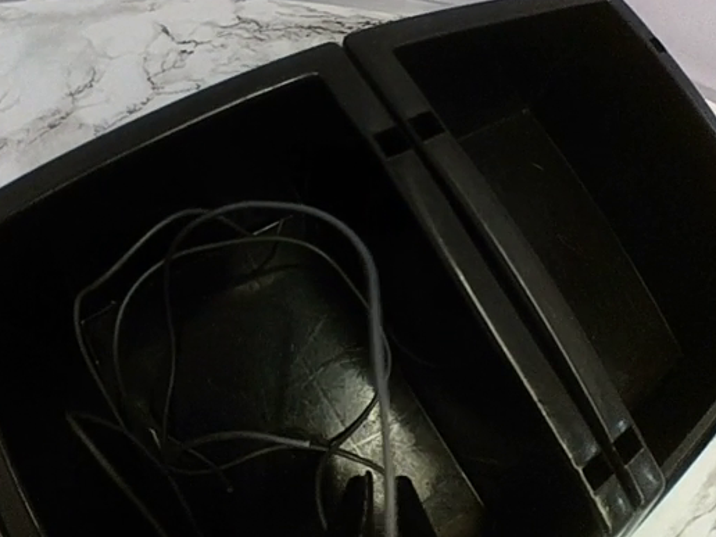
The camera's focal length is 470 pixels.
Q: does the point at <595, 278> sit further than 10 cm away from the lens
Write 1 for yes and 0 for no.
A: 1
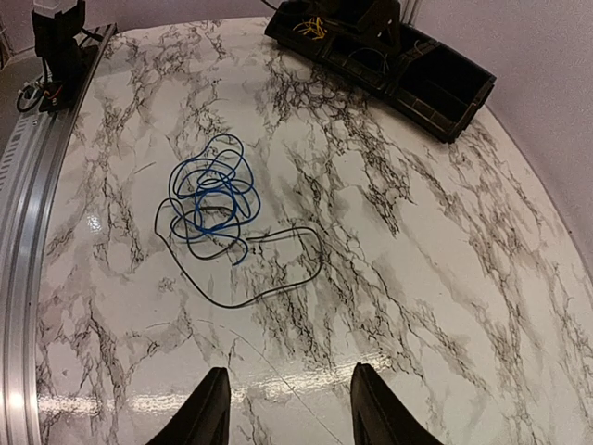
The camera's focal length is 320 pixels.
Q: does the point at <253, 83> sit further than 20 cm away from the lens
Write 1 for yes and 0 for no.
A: 1
